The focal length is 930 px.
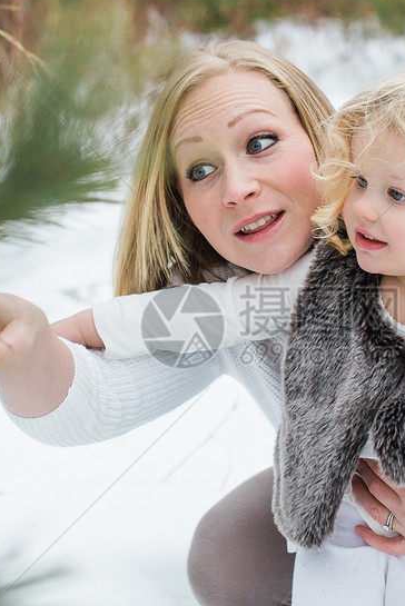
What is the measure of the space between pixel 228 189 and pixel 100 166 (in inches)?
22.1

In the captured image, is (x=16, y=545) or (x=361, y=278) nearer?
(x=16, y=545)

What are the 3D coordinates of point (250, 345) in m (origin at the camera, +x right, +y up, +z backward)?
(0.06, -0.05, -1.20)

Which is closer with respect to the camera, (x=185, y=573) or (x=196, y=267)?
(x=196, y=267)

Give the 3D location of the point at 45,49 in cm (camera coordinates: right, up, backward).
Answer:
(-9, 14, -53)

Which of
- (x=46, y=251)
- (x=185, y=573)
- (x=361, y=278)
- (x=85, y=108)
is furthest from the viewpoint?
(x=185, y=573)

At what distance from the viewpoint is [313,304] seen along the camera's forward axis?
1.07 metres

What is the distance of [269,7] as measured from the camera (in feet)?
16.8

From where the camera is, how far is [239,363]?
4.04 ft

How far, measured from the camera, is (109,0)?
2.54 ft

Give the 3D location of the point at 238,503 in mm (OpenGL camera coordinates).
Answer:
(53, -288, -1331)

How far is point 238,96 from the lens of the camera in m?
1.03

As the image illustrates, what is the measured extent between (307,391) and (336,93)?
2.02ft

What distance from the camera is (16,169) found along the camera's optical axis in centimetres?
42

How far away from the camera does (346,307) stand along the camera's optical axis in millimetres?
1050

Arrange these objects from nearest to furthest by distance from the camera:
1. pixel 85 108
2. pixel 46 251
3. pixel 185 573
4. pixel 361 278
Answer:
pixel 85 108
pixel 46 251
pixel 361 278
pixel 185 573

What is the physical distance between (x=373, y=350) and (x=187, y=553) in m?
0.61

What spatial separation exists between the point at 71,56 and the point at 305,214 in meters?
0.63

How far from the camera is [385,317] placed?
1029mm

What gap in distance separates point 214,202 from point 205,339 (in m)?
0.18

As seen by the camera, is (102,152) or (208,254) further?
(208,254)

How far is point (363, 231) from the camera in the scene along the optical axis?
0.92 meters

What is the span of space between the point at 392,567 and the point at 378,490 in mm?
96
